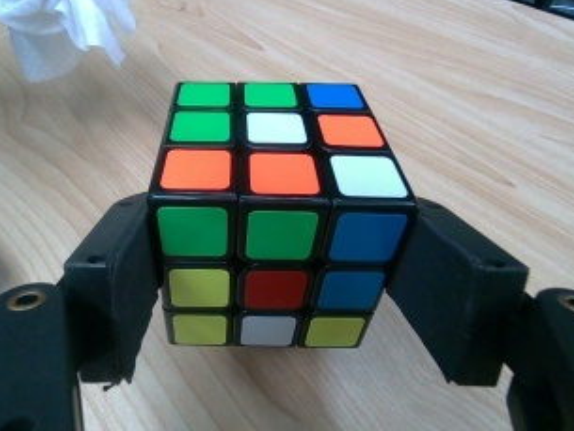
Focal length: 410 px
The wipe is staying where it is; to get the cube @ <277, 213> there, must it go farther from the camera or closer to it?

farther

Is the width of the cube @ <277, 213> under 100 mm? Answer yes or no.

yes

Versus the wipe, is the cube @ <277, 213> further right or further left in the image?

right

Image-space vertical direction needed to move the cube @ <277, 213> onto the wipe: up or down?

up

